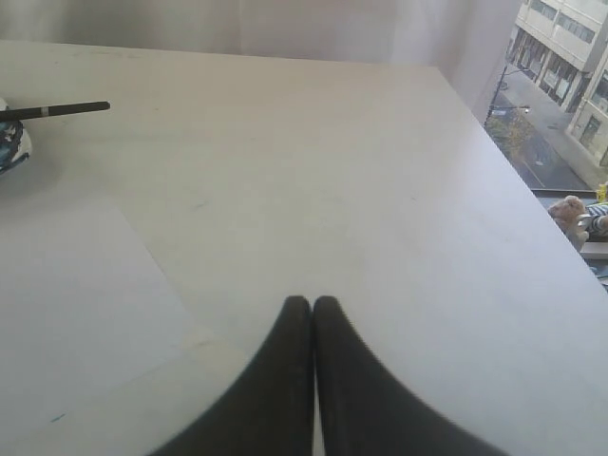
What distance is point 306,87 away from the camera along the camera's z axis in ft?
2.034

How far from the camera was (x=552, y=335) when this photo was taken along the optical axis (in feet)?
1.029

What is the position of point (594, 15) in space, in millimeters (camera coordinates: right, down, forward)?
(1530, -1011, 2471)

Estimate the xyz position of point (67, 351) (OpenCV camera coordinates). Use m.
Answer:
(-0.137, 0.083, 0.275)

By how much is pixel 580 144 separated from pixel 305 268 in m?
2.251

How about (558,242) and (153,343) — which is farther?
(558,242)

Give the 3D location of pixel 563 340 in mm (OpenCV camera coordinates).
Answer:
(172, 87, 311)

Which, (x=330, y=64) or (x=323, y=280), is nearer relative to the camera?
(x=323, y=280)

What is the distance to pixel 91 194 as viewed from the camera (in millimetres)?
397

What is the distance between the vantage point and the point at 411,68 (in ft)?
2.370

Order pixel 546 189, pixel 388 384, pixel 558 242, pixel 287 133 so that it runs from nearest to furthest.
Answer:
pixel 388 384
pixel 558 242
pixel 287 133
pixel 546 189

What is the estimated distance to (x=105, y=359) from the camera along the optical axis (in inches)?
10.73

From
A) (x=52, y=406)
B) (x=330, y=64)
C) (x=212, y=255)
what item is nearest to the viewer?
(x=52, y=406)

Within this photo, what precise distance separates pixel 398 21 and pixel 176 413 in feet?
2.246

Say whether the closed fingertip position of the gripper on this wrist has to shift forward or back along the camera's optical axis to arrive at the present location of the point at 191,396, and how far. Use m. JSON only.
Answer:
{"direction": "forward", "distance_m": 0.138}

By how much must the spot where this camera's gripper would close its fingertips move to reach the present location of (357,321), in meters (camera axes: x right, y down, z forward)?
(0.035, 0.041, 0.189)

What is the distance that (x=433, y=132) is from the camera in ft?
1.796

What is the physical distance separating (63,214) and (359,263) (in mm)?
237

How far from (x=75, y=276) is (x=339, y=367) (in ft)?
0.948

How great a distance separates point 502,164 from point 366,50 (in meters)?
0.370

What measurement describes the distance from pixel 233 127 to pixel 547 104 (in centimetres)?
247.7

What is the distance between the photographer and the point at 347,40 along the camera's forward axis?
769mm

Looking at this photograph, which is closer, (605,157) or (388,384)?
(388,384)

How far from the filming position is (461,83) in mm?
802

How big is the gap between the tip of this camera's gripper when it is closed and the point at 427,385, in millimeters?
184

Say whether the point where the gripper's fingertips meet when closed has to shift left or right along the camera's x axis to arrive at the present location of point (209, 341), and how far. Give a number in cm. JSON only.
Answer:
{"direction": "left", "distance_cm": 5.9}

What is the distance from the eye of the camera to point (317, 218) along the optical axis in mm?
396
